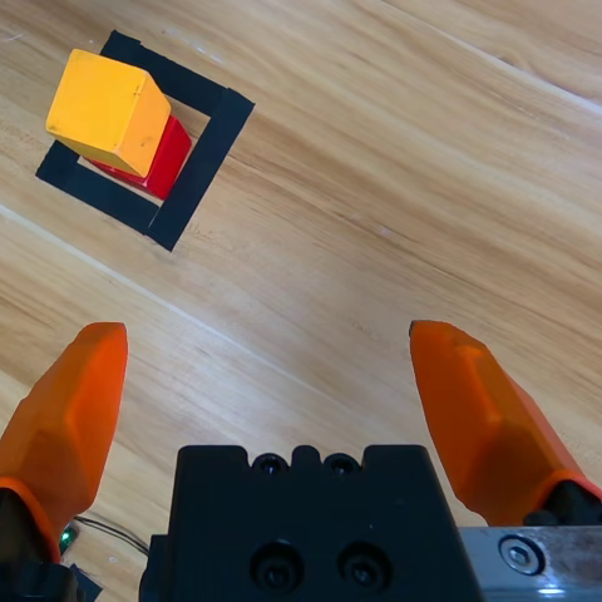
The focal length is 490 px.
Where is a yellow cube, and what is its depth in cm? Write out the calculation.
Pixel: (108, 113)
Opposite edges: (57, 92), (162, 130)
Size in pixels = √((162 − 57)² + (130 − 92)²) = 112 px
True size ≈ 5.1 cm
Depth = focal length × true size / size in pixels = 490 × 5.1 / 112 = 22.3 cm
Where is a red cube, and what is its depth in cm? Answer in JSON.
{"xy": [176, 143], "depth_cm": 27.3}
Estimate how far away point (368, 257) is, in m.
0.29
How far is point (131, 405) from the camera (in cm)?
30.2
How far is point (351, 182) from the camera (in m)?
0.29
